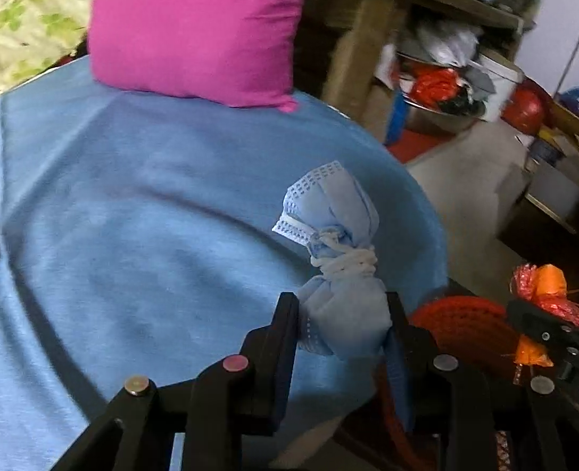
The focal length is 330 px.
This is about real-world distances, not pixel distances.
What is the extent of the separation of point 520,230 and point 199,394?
3.480ft

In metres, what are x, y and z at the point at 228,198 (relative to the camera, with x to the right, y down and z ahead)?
(-0.060, -0.035, 0.310)

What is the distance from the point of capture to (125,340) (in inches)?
8.26

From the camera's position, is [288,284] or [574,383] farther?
[288,284]

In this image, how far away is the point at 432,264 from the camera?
364mm

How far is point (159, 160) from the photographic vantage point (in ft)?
1.109

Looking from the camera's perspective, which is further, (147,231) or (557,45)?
(557,45)

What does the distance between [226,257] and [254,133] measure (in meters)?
0.185

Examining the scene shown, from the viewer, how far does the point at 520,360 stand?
0.157 meters

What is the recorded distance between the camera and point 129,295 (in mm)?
232

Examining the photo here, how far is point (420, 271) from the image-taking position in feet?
1.115

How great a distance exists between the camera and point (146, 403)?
6.9cm

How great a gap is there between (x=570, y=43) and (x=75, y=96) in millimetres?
2507

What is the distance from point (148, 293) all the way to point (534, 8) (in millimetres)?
2250

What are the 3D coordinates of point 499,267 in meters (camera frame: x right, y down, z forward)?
(0.633, 0.105, 0.844)

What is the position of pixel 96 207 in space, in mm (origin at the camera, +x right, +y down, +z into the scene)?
(-191, -24, 281)

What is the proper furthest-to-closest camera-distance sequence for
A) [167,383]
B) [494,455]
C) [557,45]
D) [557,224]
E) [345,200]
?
[557,45] → [557,224] → [167,383] → [345,200] → [494,455]

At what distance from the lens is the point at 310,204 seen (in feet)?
0.441

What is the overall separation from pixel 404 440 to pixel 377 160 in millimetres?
324

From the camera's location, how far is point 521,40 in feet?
4.660

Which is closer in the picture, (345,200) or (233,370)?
(233,370)

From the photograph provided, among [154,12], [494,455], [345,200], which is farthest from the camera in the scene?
[154,12]

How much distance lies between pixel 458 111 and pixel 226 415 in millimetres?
1389
